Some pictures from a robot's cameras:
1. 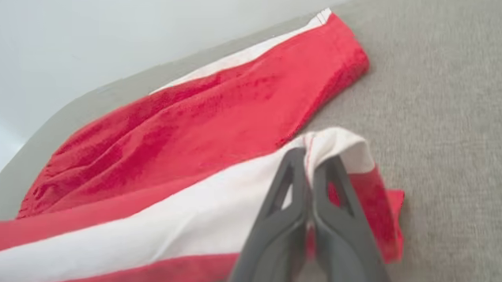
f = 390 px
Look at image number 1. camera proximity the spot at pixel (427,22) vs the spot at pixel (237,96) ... The spot at pixel (427,22)
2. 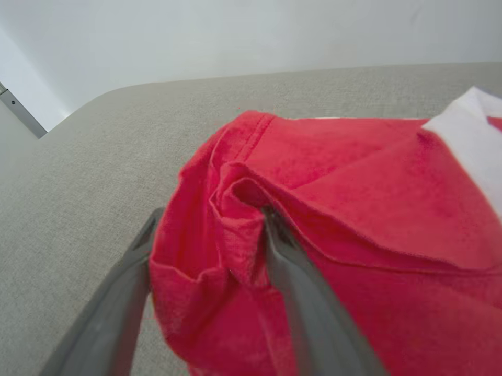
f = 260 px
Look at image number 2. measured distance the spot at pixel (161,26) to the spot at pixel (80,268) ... 53.8 cm
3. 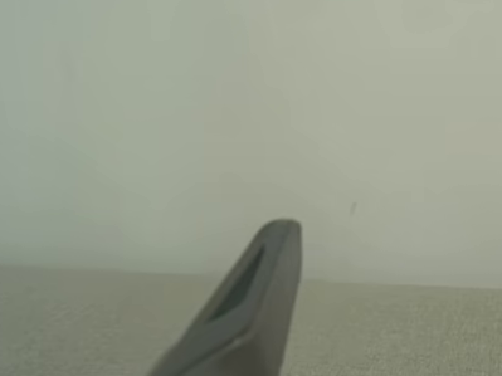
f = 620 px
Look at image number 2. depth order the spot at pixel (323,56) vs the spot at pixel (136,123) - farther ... The spot at pixel (323,56)
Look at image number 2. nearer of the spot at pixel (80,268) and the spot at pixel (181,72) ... The spot at pixel (80,268)
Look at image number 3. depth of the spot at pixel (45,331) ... 44.9 cm
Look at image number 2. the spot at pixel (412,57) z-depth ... 40.5 cm
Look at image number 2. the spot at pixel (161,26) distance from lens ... 53.4 cm
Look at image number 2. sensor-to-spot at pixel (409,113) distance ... 18.4 cm
